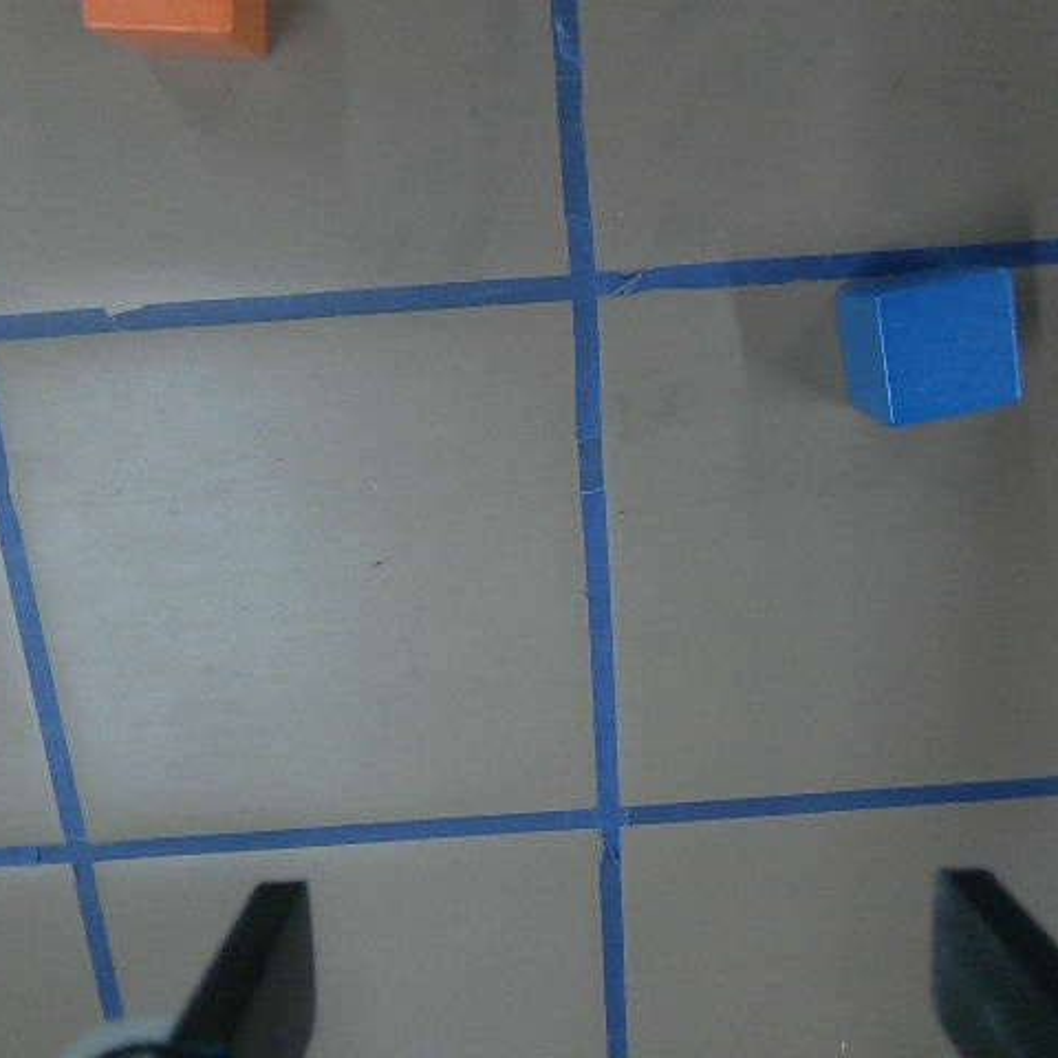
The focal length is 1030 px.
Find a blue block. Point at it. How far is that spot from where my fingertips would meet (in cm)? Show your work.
Where the fingertips would meet: at (615, 898), depth ≈ 16.0 cm
Blue block: at (929, 347), depth ≈ 36.6 cm
Ahead = object depth - fingertip depth = 36.6 - 16.0 = 20.6 cm
Right of the fingertips ≈ 12.7 cm
Down from the fingertips ≈ -12.3 cm
Straight-line distance = sqrt(ahead^2 + right^2 + down^2) = sqrt(20.6^2 + 12.7^2 + (-12.3)^2) = 27.1 cm
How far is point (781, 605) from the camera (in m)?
0.445
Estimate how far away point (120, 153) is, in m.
0.391
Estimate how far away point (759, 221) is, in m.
0.402
